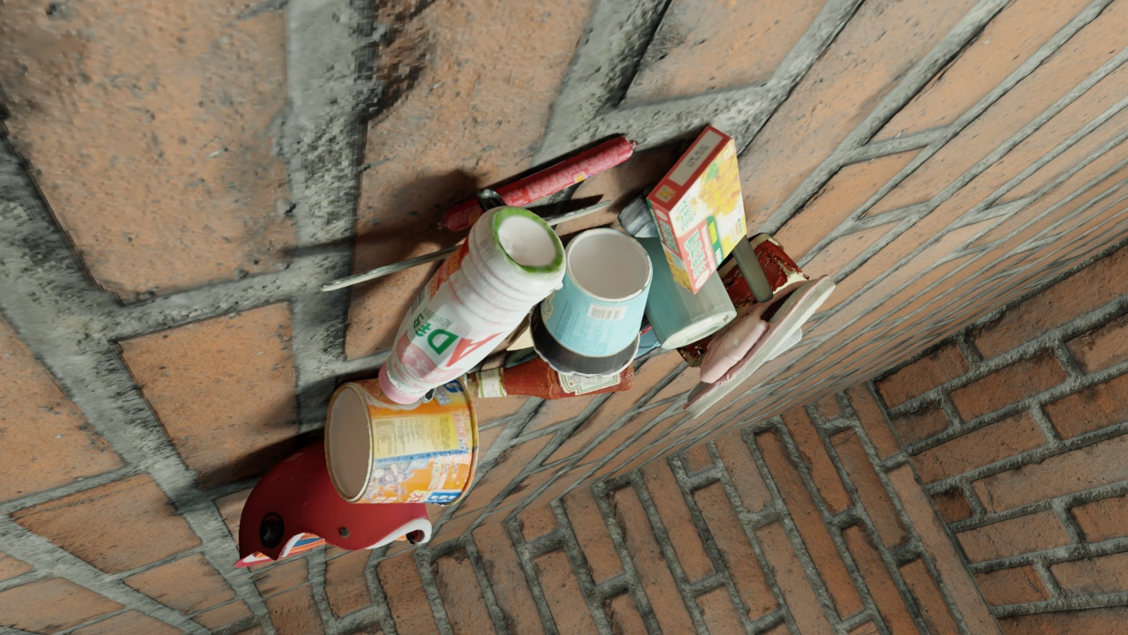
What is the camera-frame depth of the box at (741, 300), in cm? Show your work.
Opposite edges: (677, 351), (792, 259)
Real size parallel to the image plane ≈ 17.4 cm
Size in pixels = √((792 − 677)² + (351 − 259)²) = 147 px
Focal length ≈ 810 px
Depth = focal length × real size / size in pixels = 810 × 17.4 / 147 = 95.9 cm
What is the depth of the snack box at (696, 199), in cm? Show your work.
Opposite edges: (712, 126), (693, 292)
Real size parallel to the image plane ≈ 13.9 cm
Size in pixels = √((712 − 693)² + (292 − 126)²) = 167 px
Depth = focal length × real size / size in pixels = 810 × 13.9 / 167 = 67.4 cm
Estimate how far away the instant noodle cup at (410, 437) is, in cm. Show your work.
Opposite edges: (324, 440), (478, 440)
Real size parallel to the image plane ≈ 16.0 cm
Size in pixels = 478 − 324 = 154 px
Depth = focal length × real size / size in pixels = 810 × 16.0 / 154 = 84.2 cm
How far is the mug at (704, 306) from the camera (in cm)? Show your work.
Opposite edges: (643, 247), (779, 247)
Real size parallel to the image plane ≈ 13.2 cm
Size in pixels = 779 − 643 = 136 px
Depth = focal length × real size / size in pixels = 810 × 13.2 / 136 = 78.6 cm
